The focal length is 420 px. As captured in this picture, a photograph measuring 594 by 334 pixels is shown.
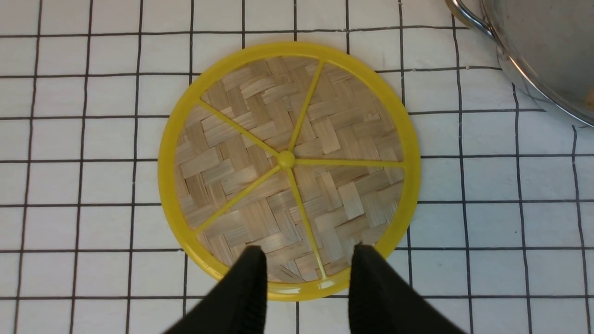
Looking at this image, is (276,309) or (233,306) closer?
(233,306)

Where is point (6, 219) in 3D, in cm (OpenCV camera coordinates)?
(-25.3, 4.1, 36.3)

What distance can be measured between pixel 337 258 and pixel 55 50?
315 mm

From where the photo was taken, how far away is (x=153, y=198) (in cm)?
36.3

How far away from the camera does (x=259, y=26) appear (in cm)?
38.3

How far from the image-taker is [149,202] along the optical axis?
363mm

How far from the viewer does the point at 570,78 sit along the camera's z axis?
0.358 metres

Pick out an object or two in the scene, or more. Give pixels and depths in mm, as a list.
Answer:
- lid [287, 160]: 323 mm

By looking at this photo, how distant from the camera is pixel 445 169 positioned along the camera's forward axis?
361 millimetres

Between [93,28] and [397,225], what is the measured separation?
32.3 centimetres

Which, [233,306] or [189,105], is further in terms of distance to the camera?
[189,105]

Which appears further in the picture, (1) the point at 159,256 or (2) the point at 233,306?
(1) the point at 159,256

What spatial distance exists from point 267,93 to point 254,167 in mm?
64

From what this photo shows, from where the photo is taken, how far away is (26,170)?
36.9 cm

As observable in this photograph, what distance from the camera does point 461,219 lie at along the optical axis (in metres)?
0.355

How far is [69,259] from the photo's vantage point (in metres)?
0.358

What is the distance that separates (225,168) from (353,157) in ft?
0.339

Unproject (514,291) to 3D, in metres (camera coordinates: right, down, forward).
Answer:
(0.178, 0.098, 0.347)
